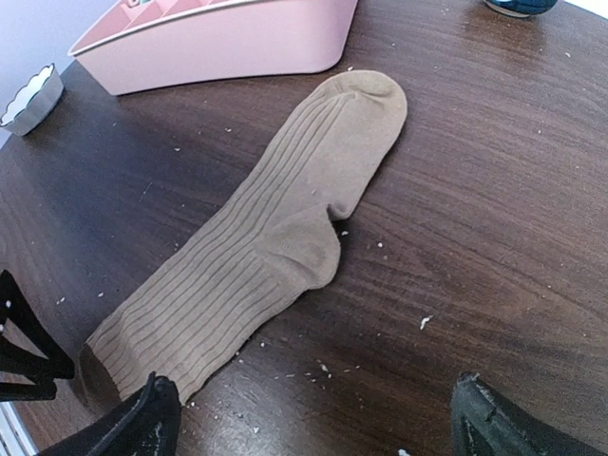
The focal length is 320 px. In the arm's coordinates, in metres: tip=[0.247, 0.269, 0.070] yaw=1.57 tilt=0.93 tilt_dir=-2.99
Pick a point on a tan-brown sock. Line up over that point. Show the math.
Tan-brown sock: at (269, 247)
Going straight down, the gripper lands at: (340, 393)
Error right in the image ≈ -0.038 m
Error up in the image ≈ 0.084 m
Image right, in the arm's axes = (cos(yaw), sin(yaw)) = (cos(1.57), sin(1.57)) = (0.001, 1.000)
Image up, in the arm's axes = (-sin(yaw), cos(yaw)) = (-1.000, 0.001)
Move = error right × image right + error up × image up = -0.038 × (0.001, 1.000) + 0.084 × (-1.000, 0.001) = (-0.084, -0.038) m
Target = tip + move = (0.247, 0.269) + (-0.084, -0.038) = (0.163, 0.231) m
Distance to move = √((-0.084)² + (-0.038)²) = 0.092 m
Lined up before the move (within 0.02 m)? 0.092 ≥ 0.02, so no
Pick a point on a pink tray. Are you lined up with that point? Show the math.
Pink tray: at (159, 43)
Going straight down, the gripper lands at: (340, 393)
Error right in the image ≈ -0.131 m
Error up in the image ≈ 0.258 m
Image right, in the arm's axes = (cos(yaw), sin(yaw)) = (cos(1.57), sin(1.57)) = (0.001, 1.000)
Image up, in the arm's axes = (-sin(yaw), cos(yaw)) = (-1.000, 0.001)
Move = error right × image right + error up × image up = -0.131 × (0.001, 1.000) + 0.258 × (-1.000, 0.001) = (-0.258, -0.131) m
Target = tip + move = (0.247, 0.269) + (-0.258, -0.131) = (-0.011, 0.138) m
Distance to move = √((-0.258)² + (-0.131)²) = 0.289 m
Lined up (within 0.02 m)? 0.289 ≥ 0.02, so no
